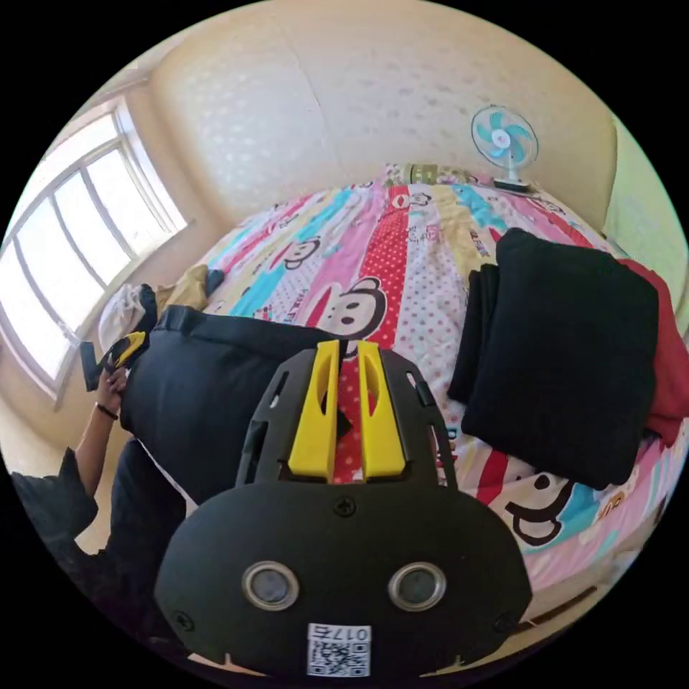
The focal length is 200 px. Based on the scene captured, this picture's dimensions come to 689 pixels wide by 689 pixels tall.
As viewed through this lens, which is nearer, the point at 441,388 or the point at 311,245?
the point at 441,388

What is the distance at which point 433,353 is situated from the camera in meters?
0.266

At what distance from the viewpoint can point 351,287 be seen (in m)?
0.411

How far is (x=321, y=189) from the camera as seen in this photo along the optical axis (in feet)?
3.842

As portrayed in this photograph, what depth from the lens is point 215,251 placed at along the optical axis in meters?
1.078

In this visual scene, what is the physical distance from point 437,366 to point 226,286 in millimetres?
698

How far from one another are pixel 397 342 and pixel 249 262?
67.2cm

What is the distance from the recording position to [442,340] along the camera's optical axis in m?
0.275

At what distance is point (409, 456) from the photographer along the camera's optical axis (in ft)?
0.199

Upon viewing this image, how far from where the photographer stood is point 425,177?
2.577ft

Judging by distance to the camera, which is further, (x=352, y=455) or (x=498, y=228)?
(x=498, y=228)

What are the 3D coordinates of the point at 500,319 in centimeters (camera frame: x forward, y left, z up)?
(18.8, -17.8, 3.7)

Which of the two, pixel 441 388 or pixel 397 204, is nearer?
pixel 441 388

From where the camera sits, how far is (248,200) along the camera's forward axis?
1.277 metres

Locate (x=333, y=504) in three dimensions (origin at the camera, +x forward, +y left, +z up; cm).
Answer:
(4.4, 0.3, -4.1)

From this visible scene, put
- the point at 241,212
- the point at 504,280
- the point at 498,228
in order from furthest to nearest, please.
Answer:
1. the point at 241,212
2. the point at 498,228
3. the point at 504,280

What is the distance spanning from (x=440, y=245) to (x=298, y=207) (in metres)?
1.042

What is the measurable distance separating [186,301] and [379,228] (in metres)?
0.698

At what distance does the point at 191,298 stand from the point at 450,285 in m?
0.770

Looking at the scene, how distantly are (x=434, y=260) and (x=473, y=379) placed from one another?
0.987 ft

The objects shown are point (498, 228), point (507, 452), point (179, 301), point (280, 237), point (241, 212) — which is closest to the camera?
point (507, 452)

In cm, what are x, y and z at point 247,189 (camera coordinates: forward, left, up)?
(119.1, 78.6, 130.5)

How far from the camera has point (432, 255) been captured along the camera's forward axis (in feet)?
1.306
